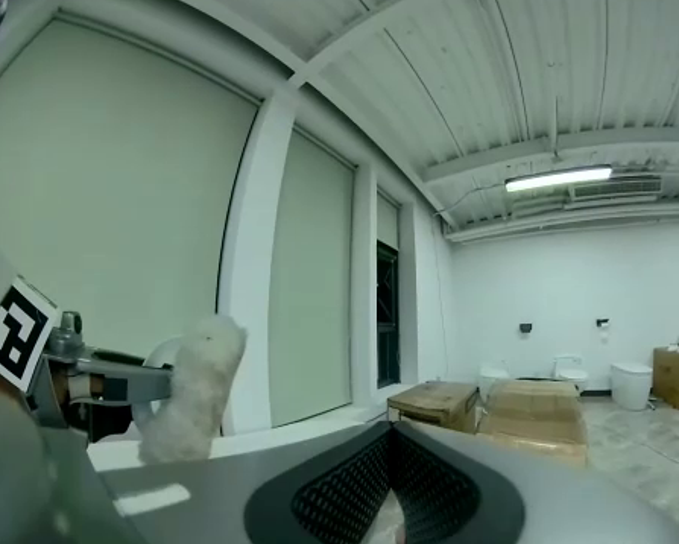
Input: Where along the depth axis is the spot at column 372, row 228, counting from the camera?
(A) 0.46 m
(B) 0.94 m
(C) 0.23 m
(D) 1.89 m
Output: (D)
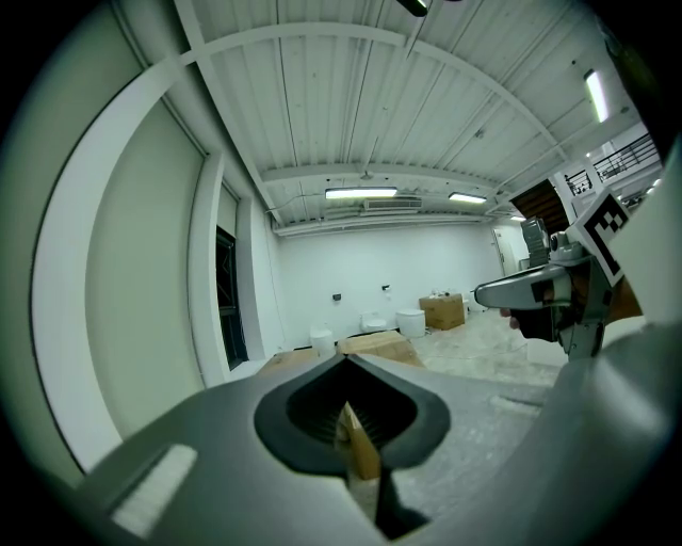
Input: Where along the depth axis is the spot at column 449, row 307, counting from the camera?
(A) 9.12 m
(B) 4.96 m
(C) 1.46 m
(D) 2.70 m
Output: (D)
